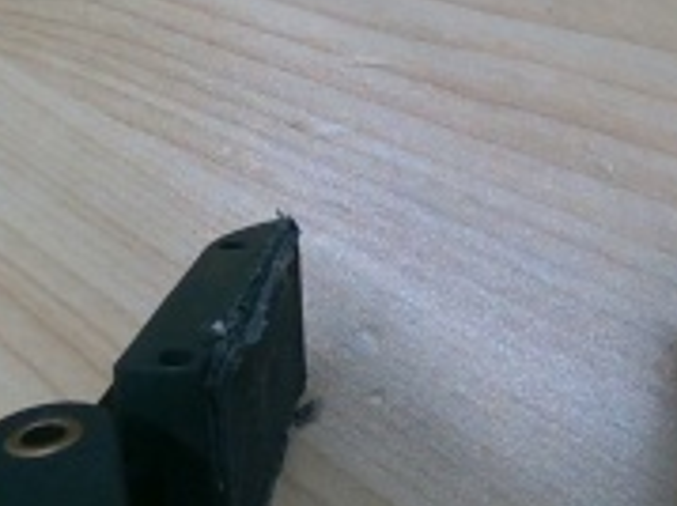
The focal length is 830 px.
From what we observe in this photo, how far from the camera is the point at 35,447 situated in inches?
2.63

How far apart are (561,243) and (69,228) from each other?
71 mm

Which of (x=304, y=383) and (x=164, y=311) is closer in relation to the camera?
(x=164, y=311)

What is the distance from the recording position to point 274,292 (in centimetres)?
8.3

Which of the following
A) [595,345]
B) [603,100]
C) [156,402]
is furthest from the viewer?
[603,100]

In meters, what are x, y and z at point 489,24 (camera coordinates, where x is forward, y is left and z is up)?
(0.137, -0.026, 0.039)

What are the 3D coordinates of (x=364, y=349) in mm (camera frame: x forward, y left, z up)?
(111, -4, -13)

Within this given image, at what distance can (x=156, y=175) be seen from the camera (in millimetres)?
129

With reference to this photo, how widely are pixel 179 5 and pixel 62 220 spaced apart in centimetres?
4.5

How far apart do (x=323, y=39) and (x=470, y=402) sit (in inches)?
2.65

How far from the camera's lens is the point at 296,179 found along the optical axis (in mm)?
125

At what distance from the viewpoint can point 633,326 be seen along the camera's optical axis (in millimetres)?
108

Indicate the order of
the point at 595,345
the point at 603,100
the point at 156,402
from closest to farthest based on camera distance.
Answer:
the point at 156,402 → the point at 595,345 → the point at 603,100

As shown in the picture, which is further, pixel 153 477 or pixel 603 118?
pixel 603 118

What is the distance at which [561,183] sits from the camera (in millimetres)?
120

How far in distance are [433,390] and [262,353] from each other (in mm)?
36

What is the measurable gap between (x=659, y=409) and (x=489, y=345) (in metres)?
0.024

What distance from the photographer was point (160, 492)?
0.069m

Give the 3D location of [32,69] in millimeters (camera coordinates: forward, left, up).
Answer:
(142, 49, 30)

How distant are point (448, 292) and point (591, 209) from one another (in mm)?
25

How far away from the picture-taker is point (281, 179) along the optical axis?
0.412ft

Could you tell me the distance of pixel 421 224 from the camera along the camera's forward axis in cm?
11.9

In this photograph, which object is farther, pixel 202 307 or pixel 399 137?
pixel 399 137
